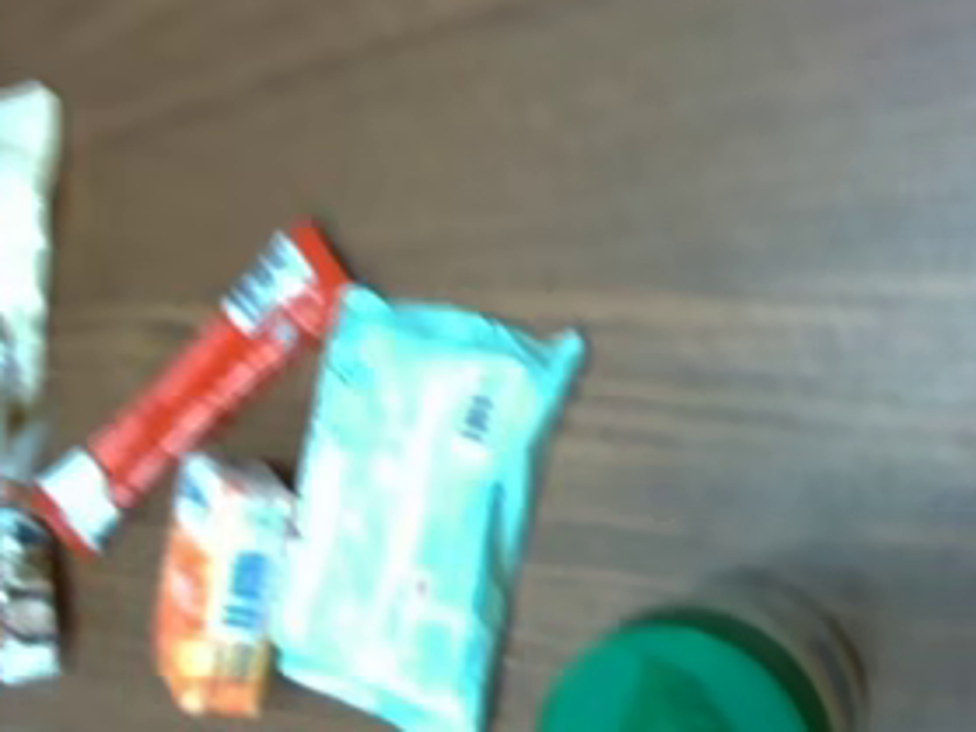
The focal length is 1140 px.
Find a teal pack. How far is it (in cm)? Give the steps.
Location: (439, 383)
Opposite edges: (362, 707), (464, 314)
Apparent span = √((464 - 362)² + (707 - 314)²) = 406 px
Real span ≈ 12.7 cm
Distance from the camera = focal length · real span / apparent span = 1140 · 12.7 / 406 = 35.7 cm
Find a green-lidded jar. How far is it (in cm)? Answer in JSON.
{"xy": [704, 709], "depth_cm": 24.7}
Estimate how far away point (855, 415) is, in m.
0.31
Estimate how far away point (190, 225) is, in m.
0.41
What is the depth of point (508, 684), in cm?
35.9
